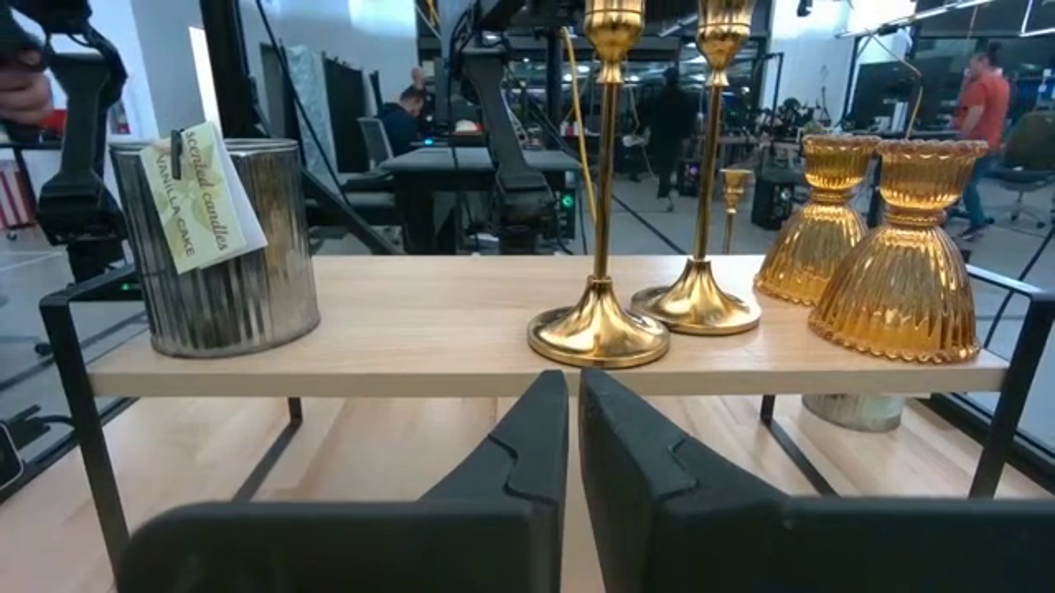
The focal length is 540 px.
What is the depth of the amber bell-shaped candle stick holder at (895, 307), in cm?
23.7
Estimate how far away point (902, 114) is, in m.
3.585
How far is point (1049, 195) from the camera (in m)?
4.723
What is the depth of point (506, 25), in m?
0.749
